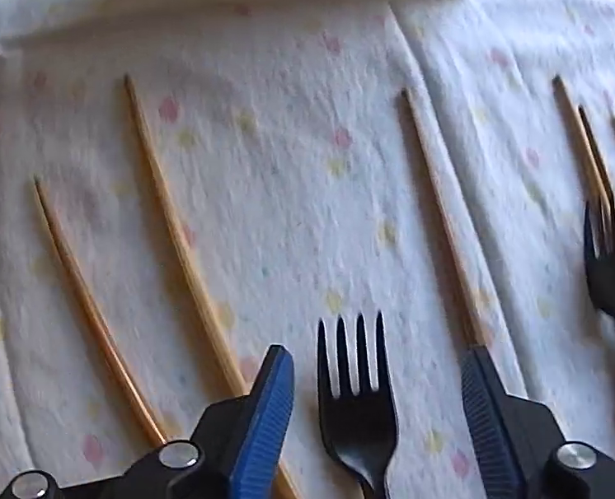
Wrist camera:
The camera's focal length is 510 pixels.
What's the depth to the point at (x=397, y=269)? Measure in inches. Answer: Close to 7.0 in.
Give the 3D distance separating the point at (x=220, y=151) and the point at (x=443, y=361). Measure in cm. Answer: Straight line: 11.0 cm.
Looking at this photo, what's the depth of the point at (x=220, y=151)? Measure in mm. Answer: Somewhere near 181 mm.
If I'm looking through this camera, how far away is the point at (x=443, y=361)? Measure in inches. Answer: It's about 6.8 in away.
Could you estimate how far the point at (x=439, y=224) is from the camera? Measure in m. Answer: It's roughly 0.185 m from the lens.
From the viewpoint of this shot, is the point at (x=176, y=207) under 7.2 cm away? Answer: No.
